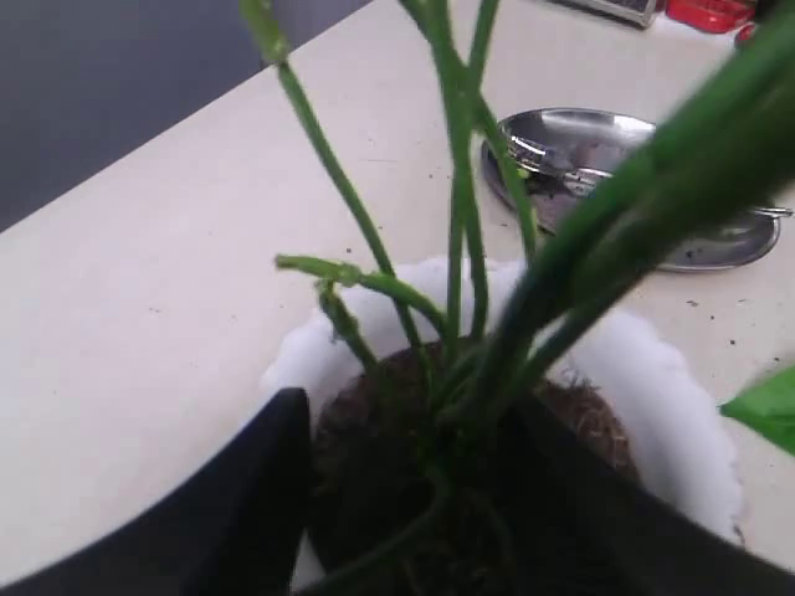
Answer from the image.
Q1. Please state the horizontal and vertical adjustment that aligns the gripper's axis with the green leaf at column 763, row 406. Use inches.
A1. 6.8 to the right; 3.6 down

